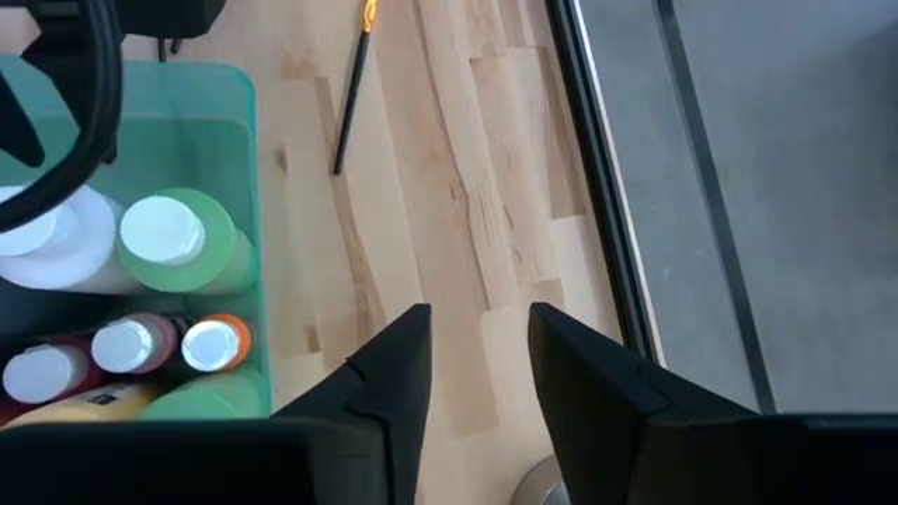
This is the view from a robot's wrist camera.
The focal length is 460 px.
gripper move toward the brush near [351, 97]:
Left 9.1 cm, up 4.0 cm, forward 30.9 cm.
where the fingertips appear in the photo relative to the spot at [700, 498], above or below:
Above.
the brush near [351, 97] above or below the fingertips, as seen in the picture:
Above.
